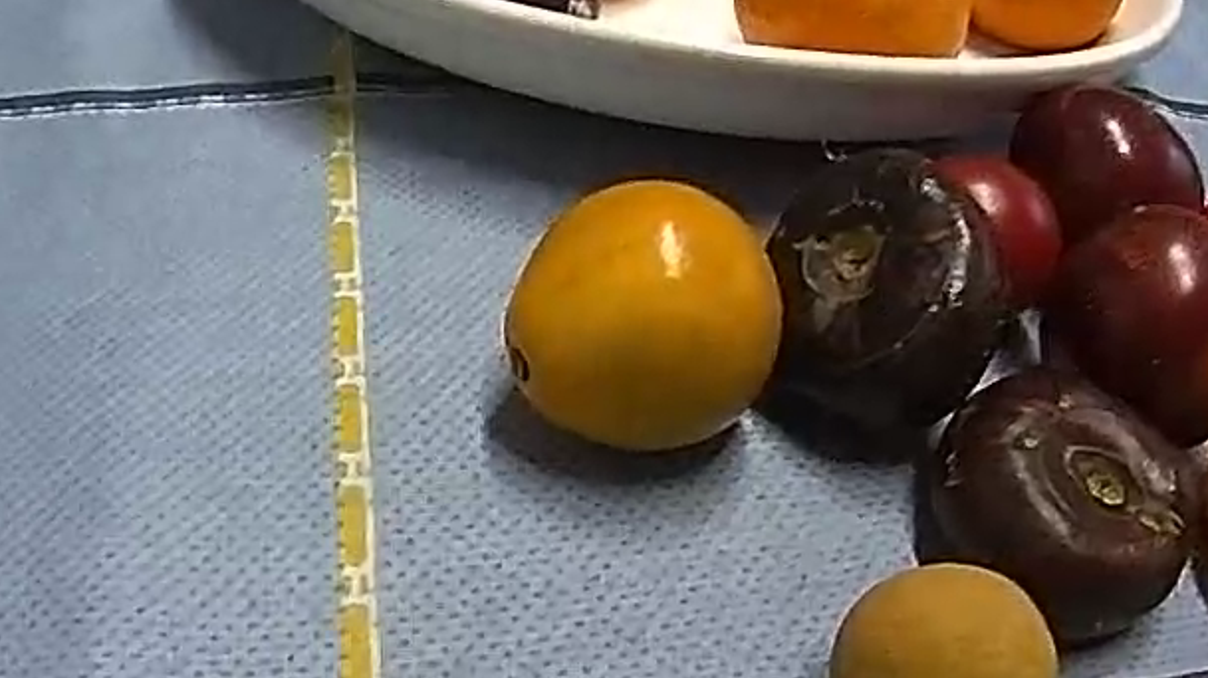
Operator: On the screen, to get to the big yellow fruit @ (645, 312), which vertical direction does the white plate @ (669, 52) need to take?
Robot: down
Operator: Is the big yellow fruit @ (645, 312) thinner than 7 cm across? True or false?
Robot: true
